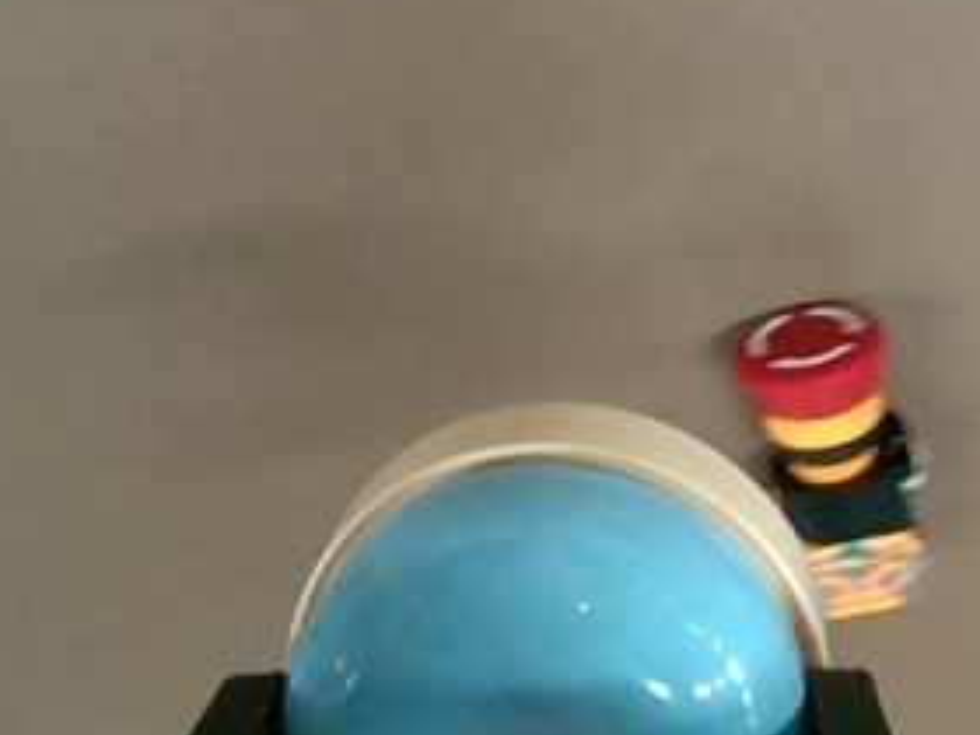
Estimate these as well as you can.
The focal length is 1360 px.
Please check if the red button located at x=810, y=362's width goes beyond 7.2 cm. Reply YES or NO.
=> NO
